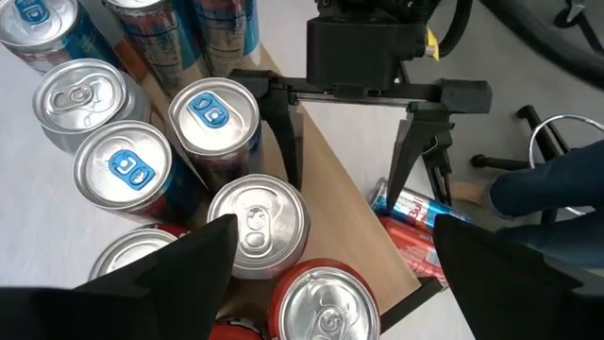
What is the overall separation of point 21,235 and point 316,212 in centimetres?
41.0

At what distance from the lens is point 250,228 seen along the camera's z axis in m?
0.16

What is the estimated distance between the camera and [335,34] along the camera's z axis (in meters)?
0.16

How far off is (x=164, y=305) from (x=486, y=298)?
0.255 feet

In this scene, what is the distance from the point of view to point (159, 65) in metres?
0.26

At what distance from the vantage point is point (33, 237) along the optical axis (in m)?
0.41

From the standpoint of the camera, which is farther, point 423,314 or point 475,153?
point 475,153

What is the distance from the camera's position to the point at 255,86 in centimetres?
22.0

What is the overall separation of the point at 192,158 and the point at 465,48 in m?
1.88

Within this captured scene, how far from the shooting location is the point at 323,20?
0.16m

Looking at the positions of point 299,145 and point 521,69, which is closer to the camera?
point 299,145

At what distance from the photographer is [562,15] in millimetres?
1770

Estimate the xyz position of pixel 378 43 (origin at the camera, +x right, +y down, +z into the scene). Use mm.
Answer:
(37, -65, 152)

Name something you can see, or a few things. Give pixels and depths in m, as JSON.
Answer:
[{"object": "can tops", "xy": [255, 222], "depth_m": 0.161}]

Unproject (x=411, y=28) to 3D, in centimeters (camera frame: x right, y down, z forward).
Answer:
(5.3, -7.1, 14.9)

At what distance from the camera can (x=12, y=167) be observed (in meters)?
0.43

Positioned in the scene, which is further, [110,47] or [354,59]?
[110,47]

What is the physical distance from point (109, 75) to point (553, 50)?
89.33 inches
